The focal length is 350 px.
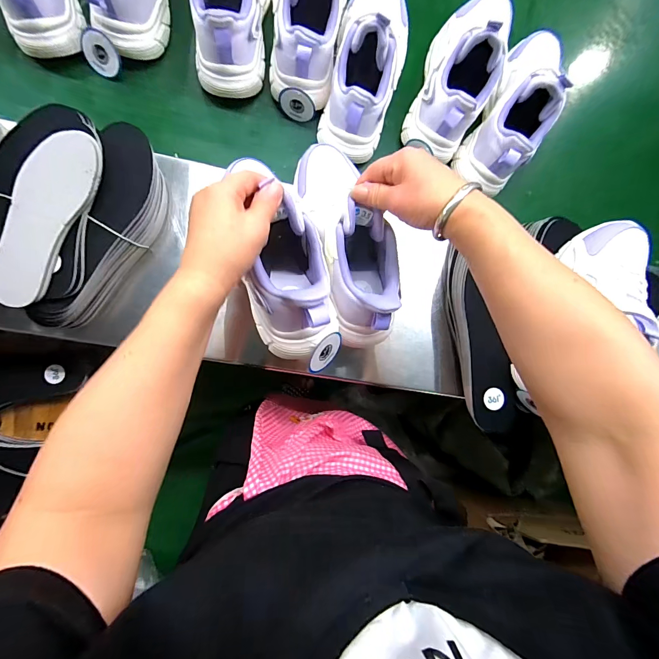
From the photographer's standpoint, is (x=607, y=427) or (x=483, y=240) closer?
(x=607, y=427)

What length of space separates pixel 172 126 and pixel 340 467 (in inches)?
18.61

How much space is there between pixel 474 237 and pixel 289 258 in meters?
0.184

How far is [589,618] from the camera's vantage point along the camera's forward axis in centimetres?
16.1

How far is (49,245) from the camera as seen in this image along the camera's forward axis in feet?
1.126

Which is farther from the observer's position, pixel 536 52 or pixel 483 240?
pixel 536 52

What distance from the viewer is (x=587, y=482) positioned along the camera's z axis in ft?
0.696

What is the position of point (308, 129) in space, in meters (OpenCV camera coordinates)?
(-0.029, -0.278, 0.491)

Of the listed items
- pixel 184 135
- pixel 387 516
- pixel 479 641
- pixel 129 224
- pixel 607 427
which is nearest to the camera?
pixel 479 641

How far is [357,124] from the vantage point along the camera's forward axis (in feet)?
1.363

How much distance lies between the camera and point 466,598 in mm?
174

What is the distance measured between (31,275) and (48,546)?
10.41 inches

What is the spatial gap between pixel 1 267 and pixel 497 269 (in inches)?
17.85

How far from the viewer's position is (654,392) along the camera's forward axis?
196 millimetres

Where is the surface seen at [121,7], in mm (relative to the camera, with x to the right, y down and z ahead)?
(-230, -355, 390)

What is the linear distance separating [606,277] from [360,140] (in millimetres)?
335

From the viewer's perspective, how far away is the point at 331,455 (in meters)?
0.393

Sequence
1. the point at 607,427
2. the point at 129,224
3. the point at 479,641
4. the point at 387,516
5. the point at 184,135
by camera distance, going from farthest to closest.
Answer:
1. the point at 184,135
2. the point at 129,224
3. the point at 387,516
4. the point at 607,427
5. the point at 479,641

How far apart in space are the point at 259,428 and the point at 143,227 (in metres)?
0.272

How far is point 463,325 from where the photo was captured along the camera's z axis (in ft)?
1.472

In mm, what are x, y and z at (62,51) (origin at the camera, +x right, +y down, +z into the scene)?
(-321, -335, 426)

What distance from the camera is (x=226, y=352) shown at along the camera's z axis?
580mm
